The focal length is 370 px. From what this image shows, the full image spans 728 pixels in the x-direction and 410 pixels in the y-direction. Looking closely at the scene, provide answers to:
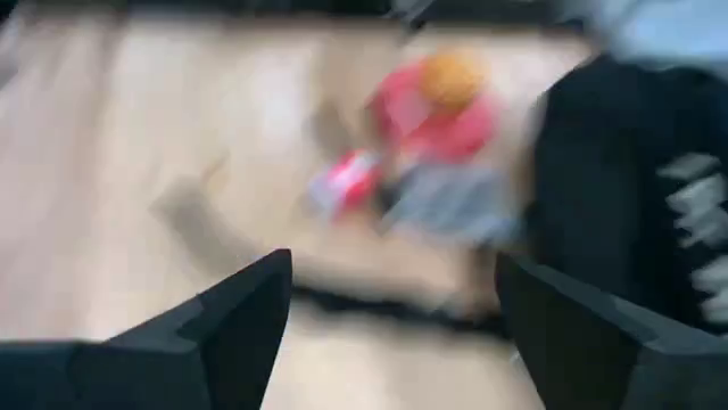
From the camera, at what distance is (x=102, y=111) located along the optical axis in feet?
1.034

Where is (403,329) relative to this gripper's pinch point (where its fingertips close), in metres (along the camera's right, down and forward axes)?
(0.018, 0.070, 0.156)

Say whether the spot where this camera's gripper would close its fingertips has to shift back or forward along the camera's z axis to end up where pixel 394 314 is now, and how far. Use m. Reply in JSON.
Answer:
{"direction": "forward", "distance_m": 0.152}

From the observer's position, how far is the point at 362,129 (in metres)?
0.365

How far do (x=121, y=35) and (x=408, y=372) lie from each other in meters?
0.412

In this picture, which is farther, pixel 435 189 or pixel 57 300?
pixel 435 189

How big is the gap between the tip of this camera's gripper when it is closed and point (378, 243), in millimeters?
192

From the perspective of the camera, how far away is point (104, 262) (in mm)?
250

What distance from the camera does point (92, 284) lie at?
0.241 meters

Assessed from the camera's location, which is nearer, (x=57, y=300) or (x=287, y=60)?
(x=57, y=300)

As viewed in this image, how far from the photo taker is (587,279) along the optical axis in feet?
0.782

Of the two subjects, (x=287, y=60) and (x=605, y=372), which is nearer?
(x=605, y=372)

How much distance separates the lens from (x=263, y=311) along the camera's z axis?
0.265ft

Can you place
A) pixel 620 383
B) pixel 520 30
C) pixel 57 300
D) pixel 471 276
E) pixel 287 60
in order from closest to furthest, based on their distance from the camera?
pixel 620 383 → pixel 57 300 → pixel 471 276 → pixel 287 60 → pixel 520 30

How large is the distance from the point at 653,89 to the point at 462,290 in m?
0.239

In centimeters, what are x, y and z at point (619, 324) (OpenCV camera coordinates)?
(4.5, 2.1, 6.4)

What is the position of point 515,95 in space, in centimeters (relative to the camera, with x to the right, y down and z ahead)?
(18.5, -13.6, 44.8)

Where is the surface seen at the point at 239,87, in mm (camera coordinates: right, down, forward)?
(-122, -117, 361)

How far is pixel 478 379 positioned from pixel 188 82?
14.04 inches

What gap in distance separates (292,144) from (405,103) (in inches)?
4.60

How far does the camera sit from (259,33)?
1.343 ft

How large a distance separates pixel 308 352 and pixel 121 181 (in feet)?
0.640

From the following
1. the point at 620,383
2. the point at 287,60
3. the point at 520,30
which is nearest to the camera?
the point at 620,383

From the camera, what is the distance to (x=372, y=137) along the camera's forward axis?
14.26 inches

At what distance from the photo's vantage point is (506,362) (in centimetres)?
26.5

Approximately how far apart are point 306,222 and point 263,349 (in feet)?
0.713

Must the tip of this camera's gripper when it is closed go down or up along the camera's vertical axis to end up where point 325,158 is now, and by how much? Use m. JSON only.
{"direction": "up", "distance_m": 0.062}
